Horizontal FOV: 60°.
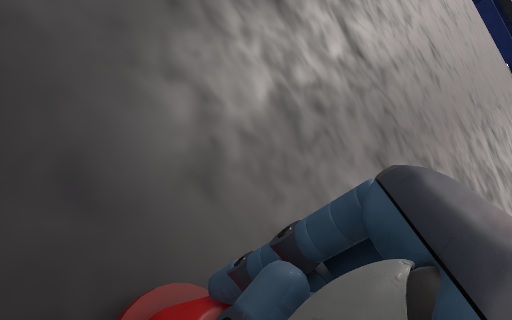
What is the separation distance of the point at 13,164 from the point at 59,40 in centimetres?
5.9

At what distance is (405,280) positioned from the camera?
0.251ft

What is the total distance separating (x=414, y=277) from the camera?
7.8cm

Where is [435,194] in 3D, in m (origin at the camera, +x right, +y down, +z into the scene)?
(0.038, 0.007, 0.094)

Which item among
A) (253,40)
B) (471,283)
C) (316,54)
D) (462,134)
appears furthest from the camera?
(462,134)

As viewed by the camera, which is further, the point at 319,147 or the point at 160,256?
the point at 319,147

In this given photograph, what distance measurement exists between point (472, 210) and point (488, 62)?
1125 millimetres

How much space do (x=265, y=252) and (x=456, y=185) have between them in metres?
0.063

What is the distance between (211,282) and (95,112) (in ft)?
0.274

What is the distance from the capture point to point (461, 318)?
64 millimetres

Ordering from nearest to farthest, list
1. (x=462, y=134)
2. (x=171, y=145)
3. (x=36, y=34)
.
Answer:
(x=36, y=34), (x=171, y=145), (x=462, y=134)

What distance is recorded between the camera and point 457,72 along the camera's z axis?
0.744m

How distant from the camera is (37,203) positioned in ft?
0.489

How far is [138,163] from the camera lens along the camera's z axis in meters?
0.186

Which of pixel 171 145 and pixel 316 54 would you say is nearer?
pixel 171 145

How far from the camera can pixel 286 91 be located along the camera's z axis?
0.983ft

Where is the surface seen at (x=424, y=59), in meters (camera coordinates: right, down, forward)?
(0.233, -0.139, 0.610)

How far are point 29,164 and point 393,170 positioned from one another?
0.120 meters

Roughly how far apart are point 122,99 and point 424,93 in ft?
1.473

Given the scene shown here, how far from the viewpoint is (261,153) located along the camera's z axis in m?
0.253

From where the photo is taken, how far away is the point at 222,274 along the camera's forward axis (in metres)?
0.153

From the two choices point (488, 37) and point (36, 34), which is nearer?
point (36, 34)

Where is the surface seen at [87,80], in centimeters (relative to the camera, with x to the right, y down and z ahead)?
(-7.0, -3.3, 18.3)
